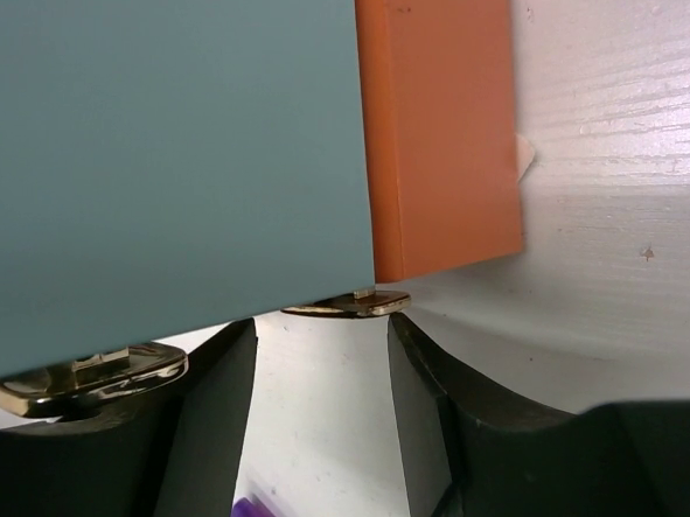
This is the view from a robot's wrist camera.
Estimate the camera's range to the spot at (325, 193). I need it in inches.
2.9
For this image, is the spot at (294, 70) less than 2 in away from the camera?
No
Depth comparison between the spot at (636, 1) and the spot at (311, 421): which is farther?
spot at (311, 421)
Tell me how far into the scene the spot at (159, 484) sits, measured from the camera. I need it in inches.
2.7
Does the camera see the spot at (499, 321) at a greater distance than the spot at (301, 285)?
Yes
